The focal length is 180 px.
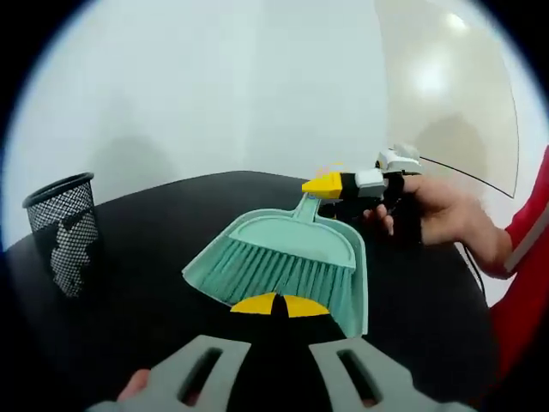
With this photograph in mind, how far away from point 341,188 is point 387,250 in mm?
103

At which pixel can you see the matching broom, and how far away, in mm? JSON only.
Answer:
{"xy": [283, 273], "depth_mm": 133}

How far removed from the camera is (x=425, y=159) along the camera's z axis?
1.287 feet

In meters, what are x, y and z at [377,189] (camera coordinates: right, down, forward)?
(0.112, -0.026, 0.187)

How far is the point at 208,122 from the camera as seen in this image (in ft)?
1.689

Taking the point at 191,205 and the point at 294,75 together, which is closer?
the point at 191,205

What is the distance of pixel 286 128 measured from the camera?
1.925 ft

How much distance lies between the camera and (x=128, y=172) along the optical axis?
0.333 metres

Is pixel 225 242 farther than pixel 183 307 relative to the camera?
Yes

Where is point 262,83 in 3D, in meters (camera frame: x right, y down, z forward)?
(-0.072, -0.493, 0.568)

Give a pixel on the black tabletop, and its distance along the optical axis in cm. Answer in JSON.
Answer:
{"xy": [154, 223], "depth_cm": 21.8}

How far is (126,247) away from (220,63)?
63.0 cm

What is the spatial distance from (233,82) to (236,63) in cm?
8.7

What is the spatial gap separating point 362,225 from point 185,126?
531mm

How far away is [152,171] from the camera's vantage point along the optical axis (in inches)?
15.72

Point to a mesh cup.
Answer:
[62,230]

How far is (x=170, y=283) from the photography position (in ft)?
0.406

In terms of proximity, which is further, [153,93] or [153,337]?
[153,93]

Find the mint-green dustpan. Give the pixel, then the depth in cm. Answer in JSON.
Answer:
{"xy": [326, 249], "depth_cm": 14.4}

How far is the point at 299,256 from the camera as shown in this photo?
13.9 cm

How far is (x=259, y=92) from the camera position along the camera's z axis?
1.920 ft
